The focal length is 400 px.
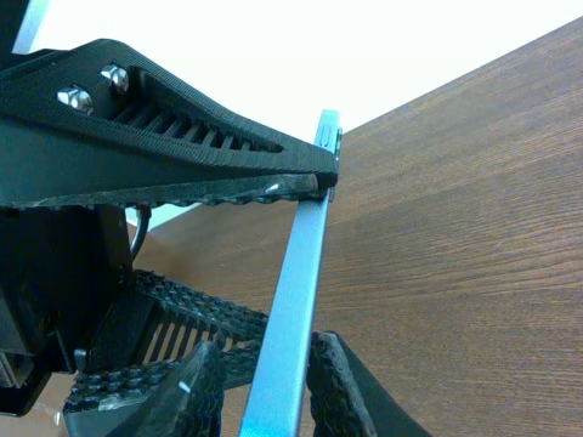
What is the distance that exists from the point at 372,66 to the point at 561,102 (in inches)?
7.32

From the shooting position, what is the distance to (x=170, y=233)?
2.730 ft

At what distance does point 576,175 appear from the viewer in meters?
0.295

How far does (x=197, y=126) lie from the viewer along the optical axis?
107 millimetres

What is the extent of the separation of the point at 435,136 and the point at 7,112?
409 mm

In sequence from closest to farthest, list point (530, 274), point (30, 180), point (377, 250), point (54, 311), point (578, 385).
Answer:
point (30, 180), point (54, 311), point (578, 385), point (530, 274), point (377, 250)

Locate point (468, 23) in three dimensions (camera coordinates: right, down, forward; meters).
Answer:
(0.168, -0.186, 0.383)

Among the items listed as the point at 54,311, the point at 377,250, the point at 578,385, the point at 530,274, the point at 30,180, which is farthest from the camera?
the point at 377,250

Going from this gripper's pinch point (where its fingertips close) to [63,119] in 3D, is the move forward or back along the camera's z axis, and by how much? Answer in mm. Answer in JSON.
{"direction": "back", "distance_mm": 21}

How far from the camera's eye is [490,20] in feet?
1.233

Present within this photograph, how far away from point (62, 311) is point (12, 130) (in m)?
0.068

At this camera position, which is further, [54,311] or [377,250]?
[377,250]

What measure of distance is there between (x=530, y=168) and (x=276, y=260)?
0.293 meters

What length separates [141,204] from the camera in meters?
0.086

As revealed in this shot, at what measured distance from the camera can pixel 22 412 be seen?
123 mm

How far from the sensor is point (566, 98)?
0.333m

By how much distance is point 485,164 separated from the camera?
1.166ft

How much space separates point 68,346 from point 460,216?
31.3cm

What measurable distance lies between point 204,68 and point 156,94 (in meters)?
0.419

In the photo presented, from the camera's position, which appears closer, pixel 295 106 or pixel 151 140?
pixel 151 140

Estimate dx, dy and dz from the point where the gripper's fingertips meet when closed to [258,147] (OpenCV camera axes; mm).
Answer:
(-4, -54, 14)

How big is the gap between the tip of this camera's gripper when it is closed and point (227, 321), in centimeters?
6.1

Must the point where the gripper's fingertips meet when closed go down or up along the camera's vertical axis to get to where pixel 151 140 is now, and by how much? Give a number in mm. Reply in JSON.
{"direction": "up", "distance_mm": 51}

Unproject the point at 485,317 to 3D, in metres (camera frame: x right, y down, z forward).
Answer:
(0.137, 0.070, 0.286)

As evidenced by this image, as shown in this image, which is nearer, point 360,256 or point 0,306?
point 0,306

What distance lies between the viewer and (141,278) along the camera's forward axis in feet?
0.545

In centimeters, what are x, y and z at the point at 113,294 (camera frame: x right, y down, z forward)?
(-7.0, 3.0, 15.2)
